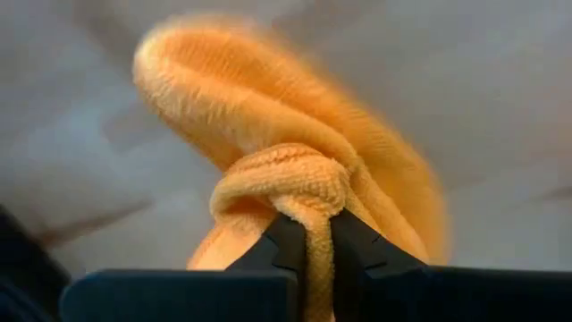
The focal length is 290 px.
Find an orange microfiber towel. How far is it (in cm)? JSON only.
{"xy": [313, 159], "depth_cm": 9.4}
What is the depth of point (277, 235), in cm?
7.4
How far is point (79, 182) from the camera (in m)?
0.142
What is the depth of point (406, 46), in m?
0.099
